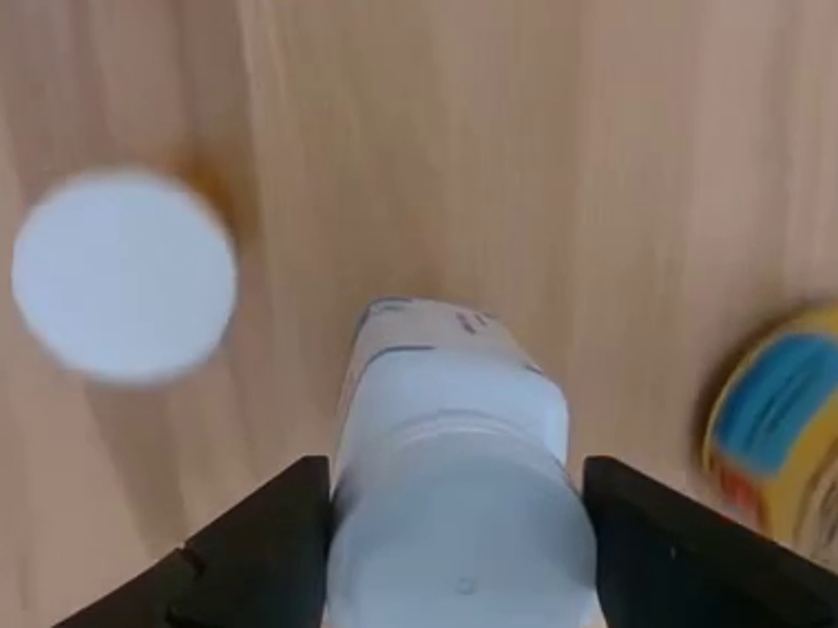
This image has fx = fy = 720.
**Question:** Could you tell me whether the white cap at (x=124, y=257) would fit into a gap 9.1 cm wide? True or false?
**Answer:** true

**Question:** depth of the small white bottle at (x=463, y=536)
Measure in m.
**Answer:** about 0.094 m

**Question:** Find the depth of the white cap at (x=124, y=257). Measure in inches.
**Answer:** about 5.8 in

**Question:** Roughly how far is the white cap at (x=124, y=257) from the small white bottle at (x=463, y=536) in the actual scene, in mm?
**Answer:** about 96 mm

